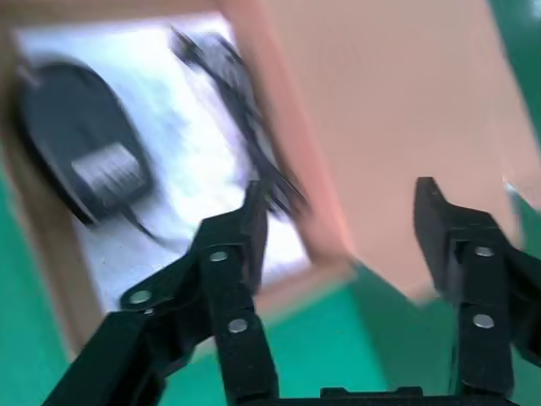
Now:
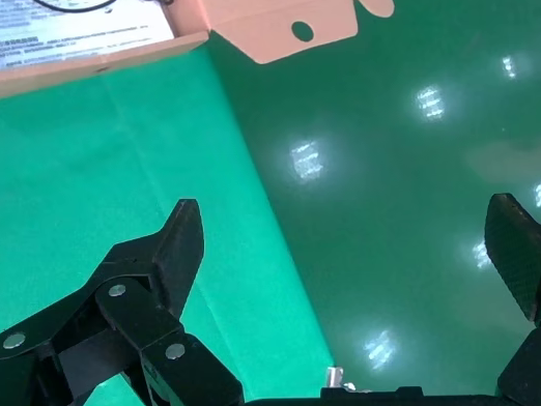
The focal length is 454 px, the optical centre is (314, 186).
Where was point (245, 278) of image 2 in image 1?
out of view
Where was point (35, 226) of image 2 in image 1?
out of view
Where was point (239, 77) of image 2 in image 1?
[376, 292]
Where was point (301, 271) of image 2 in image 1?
out of view
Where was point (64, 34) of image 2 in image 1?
hidden
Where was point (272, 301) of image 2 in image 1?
out of view
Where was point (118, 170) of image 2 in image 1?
out of view
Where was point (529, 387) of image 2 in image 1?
on the gripper
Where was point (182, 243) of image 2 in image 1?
on the gripper
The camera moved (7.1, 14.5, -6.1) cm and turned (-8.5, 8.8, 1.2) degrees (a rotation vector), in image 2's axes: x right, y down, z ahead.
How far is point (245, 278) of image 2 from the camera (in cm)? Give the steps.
Same point in image 1: out of view, so can't triangulate
Estimated depth ≈ 45.5 cm
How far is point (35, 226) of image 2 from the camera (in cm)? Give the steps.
Same point in image 1: out of view, so can't triangulate
Estimated depth ≈ 34.6 cm
